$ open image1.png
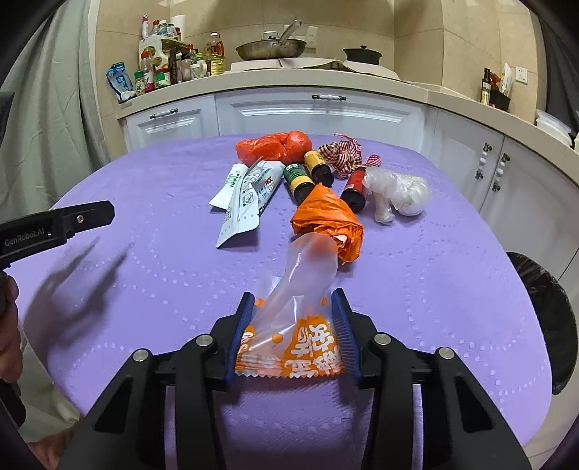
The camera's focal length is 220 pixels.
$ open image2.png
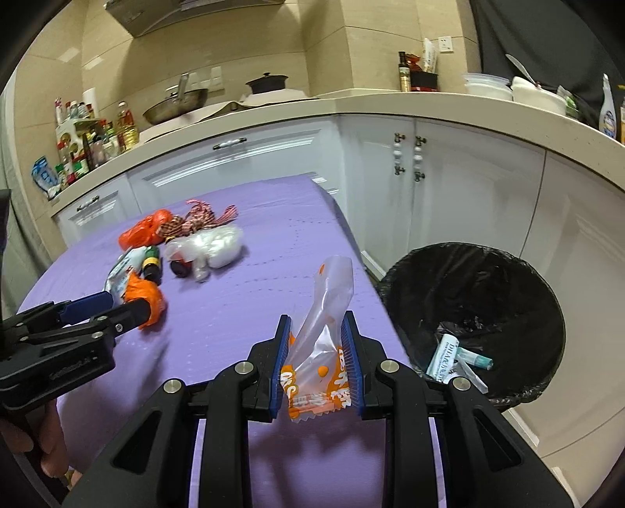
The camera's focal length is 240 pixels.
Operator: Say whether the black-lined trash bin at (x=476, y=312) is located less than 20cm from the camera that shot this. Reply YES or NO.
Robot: NO
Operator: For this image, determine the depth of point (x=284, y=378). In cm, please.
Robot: 8.7
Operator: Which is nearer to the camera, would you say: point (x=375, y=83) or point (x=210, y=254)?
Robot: point (x=210, y=254)
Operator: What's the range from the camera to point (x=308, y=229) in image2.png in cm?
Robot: 28.1
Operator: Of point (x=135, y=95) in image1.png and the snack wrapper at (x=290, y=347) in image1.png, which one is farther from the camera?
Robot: point (x=135, y=95) in image1.png
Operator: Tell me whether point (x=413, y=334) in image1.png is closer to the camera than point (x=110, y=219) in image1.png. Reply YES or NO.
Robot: YES
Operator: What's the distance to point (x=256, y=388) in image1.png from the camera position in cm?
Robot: 8.8
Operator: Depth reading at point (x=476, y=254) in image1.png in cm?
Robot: 15.4
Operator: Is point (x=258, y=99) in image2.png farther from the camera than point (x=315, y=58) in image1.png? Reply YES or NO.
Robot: YES
